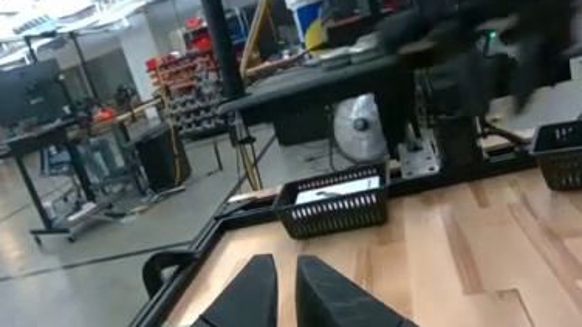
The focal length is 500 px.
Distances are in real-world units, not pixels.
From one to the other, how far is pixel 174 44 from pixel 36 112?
186.0 cm

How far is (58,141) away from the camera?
11.742 feet

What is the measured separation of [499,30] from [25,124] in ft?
12.241

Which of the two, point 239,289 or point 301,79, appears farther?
point 301,79

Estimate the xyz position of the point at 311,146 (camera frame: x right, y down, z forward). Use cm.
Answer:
(15.0, -12.8, 394.1)

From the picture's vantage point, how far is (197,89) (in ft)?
16.781

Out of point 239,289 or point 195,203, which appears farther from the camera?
point 195,203

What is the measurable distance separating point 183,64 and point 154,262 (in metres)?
4.603

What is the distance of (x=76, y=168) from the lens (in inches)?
152.54

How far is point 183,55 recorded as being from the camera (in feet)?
16.419

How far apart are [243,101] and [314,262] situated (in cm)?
105.6

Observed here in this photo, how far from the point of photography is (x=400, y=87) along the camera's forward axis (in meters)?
1.072

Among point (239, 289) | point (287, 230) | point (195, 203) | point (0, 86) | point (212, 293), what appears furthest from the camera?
point (195, 203)

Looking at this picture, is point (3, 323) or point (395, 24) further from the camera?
point (3, 323)

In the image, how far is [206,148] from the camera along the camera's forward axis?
5.577 meters

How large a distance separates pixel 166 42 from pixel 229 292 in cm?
522.7

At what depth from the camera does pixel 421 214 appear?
63.3cm

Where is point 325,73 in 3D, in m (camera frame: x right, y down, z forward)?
(0.073, -0.196, 1.127)

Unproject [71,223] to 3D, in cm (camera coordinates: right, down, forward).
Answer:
(-177.0, 48.5, 386.7)

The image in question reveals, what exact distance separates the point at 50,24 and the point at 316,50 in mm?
4390

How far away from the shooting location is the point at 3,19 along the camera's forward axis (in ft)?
15.606

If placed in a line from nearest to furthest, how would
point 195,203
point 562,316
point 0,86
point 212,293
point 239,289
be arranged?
point 239,289 < point 562,316 < point 212,293 < point 0,86 < point 195,203

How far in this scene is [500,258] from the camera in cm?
49.3
